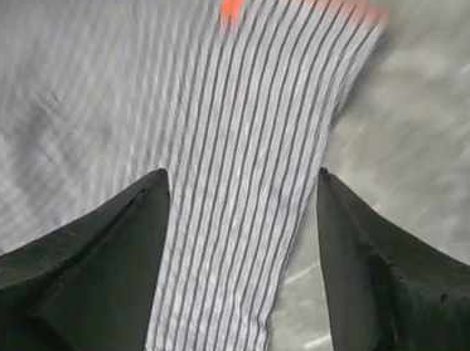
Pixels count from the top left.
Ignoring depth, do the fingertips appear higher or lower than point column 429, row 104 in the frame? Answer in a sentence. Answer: In the frame, the fingertips appear lower than point column 429, row 104.
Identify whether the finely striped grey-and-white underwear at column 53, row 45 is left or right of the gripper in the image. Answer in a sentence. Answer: With respect to the fingers, the finely striped grey-and-white underwear at column 53, row 45 is located on the left.
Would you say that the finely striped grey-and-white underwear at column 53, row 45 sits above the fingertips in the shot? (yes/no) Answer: Yes.
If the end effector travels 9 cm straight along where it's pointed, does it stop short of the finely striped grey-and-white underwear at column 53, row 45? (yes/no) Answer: Yes
